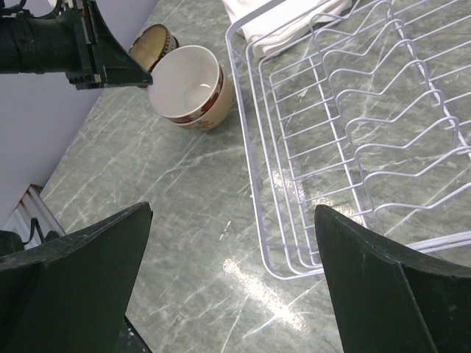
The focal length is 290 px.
What is the Euclidean distance from the gripper fingertips to the rack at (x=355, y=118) in m? Return JSON.
Answer:
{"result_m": 0.276}
On which side, left or right, of the fingers is the small white bowl at (x=187, y=86)? Return JSON.
Answer:
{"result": "left"}
how far ahead along the gripper direction is the small white bowl at (x=187, y=86)
(Unit: m) Return JSON.
Answer:
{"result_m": 0.327}
